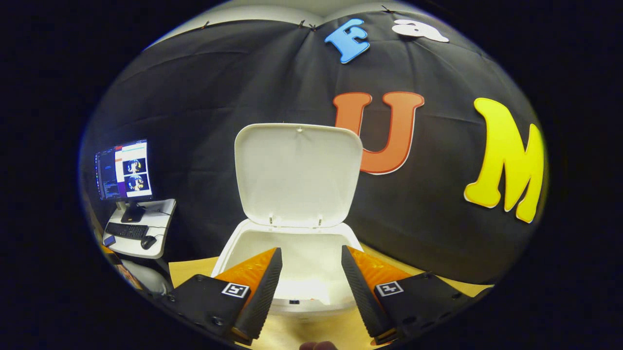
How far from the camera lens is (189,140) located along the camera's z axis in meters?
0.687

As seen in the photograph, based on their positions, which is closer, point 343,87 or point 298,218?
point 298,218

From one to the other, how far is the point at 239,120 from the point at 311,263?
69.3cm

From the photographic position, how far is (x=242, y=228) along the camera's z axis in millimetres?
251

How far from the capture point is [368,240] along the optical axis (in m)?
0.488

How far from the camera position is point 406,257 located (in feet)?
1.293

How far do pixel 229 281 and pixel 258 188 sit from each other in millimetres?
181

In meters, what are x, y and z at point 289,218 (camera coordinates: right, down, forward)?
(-0.039, 0.078, 0.270)

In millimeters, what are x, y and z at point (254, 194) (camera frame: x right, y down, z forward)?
(-94, 28, 242)

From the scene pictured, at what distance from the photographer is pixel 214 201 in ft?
2.754

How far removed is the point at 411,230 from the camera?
0.375 metres

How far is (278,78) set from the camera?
0.563 metres

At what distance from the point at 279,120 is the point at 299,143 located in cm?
52.8

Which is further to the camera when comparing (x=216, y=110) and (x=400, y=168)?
(x=216, y=110)

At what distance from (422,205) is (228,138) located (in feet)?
2.809

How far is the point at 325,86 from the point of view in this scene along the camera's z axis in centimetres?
54.9

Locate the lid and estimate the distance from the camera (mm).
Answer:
(298,175), 234 mm

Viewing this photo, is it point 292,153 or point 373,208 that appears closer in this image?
point 292,153
